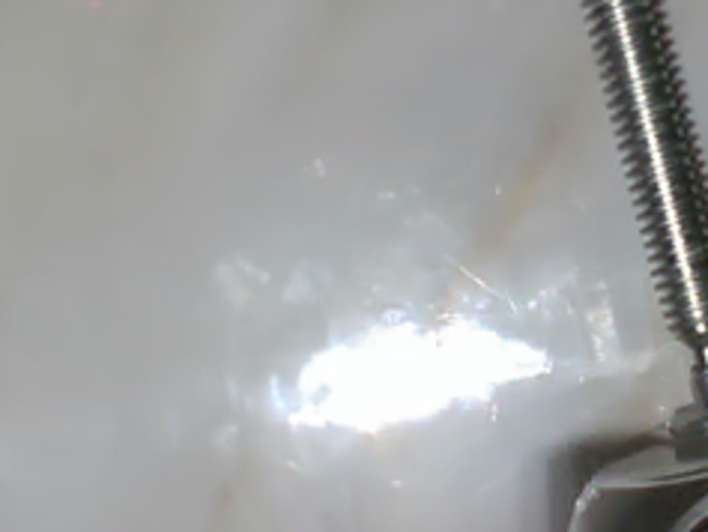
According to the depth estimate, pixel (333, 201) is three hundred one millimetres from the camera.
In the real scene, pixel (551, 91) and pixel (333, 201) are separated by fifty-three millimetres, point to point.
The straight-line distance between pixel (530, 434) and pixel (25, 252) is one hundred seventeen millimetres.
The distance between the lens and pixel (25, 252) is three hundred twelve millimetres.
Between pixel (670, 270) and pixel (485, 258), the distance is forty-two millimetres.
